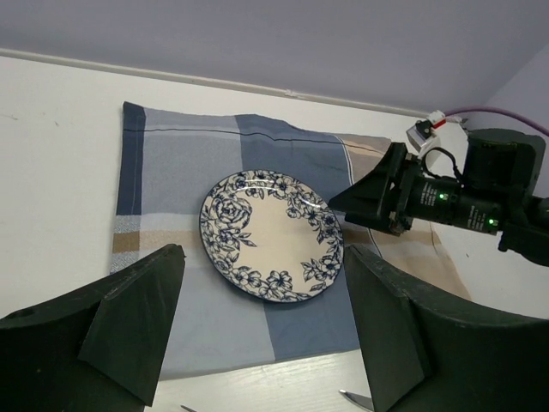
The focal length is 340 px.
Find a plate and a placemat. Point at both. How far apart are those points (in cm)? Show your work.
Plate: pixel (271, 235), depth: about 48.9 cm
Placemat: pixel (176, 154), depth: about 51.4 cm
Gap in the image plane: about 19.1 cm
Depth gap = 51.4 - 48.9 = 2.5 cm
Straight-line distance = sqrt(gap in the image plane^2 + depth gap^2) = sqrt(19.1^2 + 2.5^2) = 19.3 cm
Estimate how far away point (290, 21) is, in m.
0.604
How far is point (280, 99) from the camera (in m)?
0.693
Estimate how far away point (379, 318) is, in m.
0.100
